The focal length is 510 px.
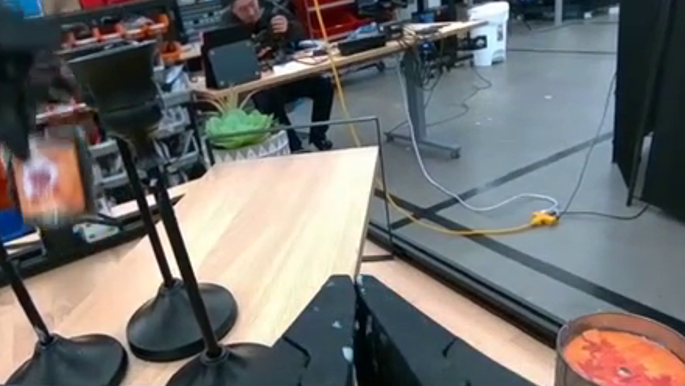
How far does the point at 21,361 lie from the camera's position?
527 millimetres

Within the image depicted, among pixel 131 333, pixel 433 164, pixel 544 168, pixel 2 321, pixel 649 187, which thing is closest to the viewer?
pixel 131 333

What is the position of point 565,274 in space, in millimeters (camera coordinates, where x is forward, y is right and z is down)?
(2017, 865, 320)

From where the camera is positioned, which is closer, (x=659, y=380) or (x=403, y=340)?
(x=403, y=340)

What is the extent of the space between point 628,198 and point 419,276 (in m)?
2.232

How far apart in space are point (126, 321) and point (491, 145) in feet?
10.854

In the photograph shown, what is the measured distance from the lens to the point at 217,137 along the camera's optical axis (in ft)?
2.338

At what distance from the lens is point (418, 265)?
596mm

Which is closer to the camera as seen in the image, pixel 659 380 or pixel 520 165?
pixel 659 380

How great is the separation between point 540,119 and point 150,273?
3.758m

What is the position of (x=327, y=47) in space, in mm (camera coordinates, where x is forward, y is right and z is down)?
(2810, -88, -806)

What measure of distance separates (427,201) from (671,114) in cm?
113.9

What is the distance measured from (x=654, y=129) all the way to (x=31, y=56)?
94.88 inches

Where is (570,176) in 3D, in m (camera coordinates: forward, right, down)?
(2.790, 1.213, -0.085)

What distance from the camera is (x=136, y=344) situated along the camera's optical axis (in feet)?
0.909

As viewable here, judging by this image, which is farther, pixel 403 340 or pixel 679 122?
pixel 679 122

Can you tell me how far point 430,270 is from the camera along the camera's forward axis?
1.897 feet

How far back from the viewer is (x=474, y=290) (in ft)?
1.723

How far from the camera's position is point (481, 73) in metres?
5.200

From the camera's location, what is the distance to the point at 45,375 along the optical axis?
249 millimetres

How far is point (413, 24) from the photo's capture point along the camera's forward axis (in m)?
3.196

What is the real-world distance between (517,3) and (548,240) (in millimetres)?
4875

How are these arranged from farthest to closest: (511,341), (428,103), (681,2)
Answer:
(428,103) → (681,2) → (511,341)
